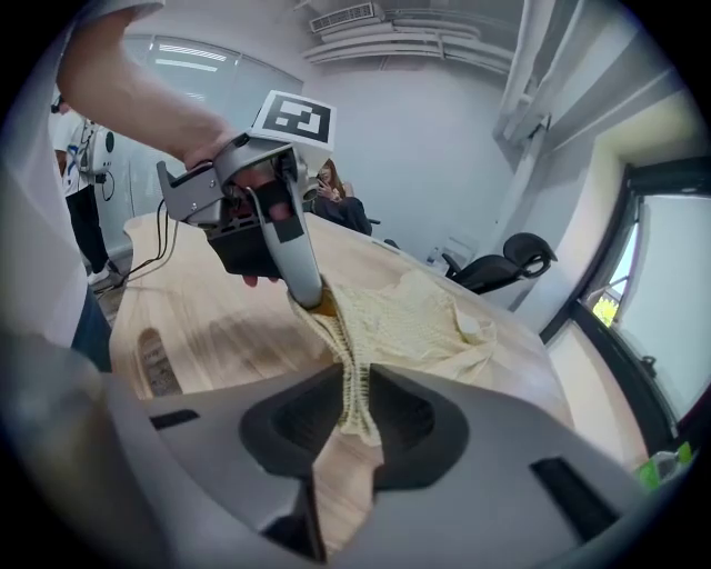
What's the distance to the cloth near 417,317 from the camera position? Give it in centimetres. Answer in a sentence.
The camera sees the cloth near 417,317 at a depth of 25.8 cm.
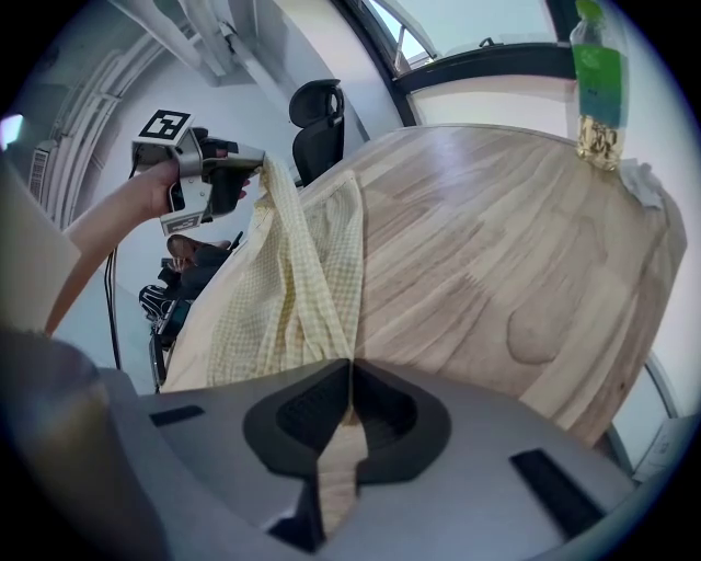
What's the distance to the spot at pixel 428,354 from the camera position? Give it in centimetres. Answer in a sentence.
The camera sees the spot at pixel 428,354 at a depth of 8.9 cm.
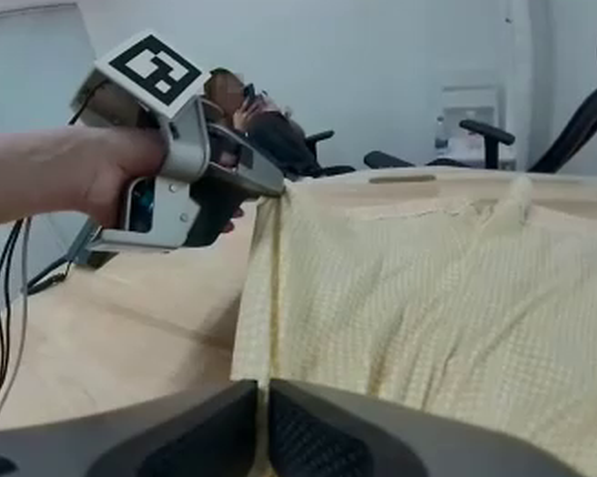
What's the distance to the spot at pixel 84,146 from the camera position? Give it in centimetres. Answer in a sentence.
The camera sees the spot at pixel 84,146 at a depth of 14.0 cm.
